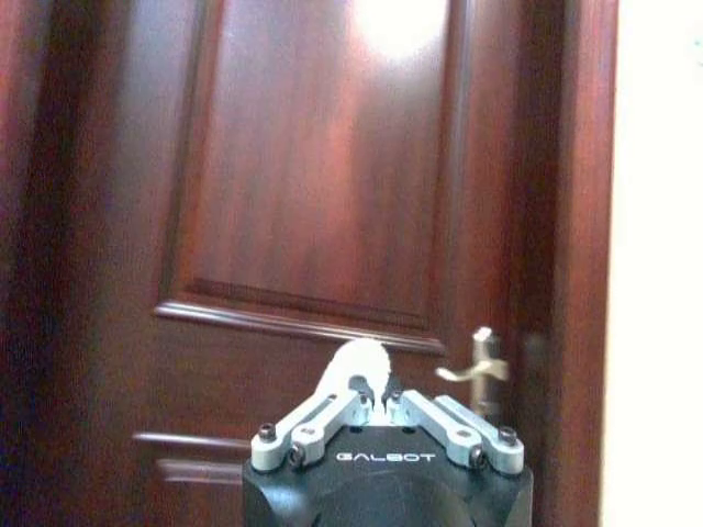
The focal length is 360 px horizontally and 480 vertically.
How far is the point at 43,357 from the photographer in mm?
395

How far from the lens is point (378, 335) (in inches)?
20.58

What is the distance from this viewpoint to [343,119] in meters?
0.54

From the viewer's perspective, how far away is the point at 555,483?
459 mm

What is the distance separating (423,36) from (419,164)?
15.7 cm

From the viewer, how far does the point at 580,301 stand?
479mm

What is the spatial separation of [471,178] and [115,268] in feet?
1.70

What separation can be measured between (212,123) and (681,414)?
0.74 metres

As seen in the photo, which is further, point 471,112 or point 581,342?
point 471,112

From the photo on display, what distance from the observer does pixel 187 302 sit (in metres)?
0.48

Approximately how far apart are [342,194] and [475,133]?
0.764 feet

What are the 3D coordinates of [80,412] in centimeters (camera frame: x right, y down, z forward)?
(-34.0, 13.4, 43.7)

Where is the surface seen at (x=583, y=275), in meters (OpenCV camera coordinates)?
(0.309, 0.008, 0.483)

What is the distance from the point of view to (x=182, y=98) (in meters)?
0.49

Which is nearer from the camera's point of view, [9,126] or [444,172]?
[9,126]

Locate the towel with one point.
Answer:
(358, 367)

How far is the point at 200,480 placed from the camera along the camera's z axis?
46.3cm

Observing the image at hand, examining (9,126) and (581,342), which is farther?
(581,342)
